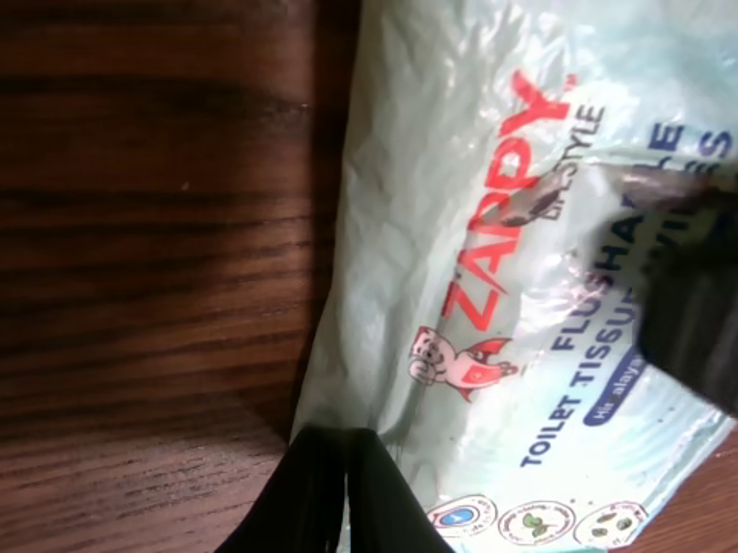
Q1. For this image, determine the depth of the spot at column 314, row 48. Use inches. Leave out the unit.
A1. 2.7

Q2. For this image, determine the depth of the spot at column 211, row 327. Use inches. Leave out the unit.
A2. 3.2

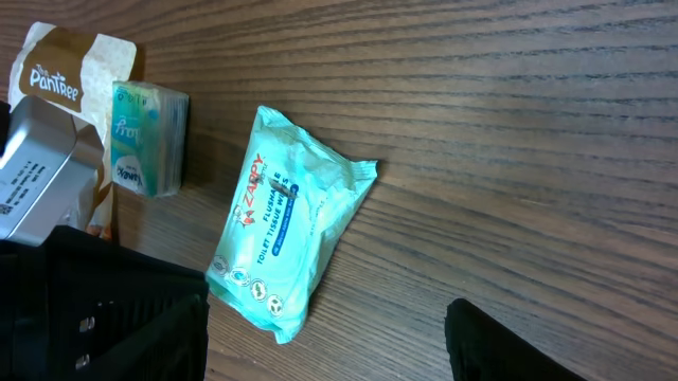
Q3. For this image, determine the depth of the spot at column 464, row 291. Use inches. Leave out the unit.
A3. 6.9

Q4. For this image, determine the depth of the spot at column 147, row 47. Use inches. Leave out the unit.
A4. 10.0

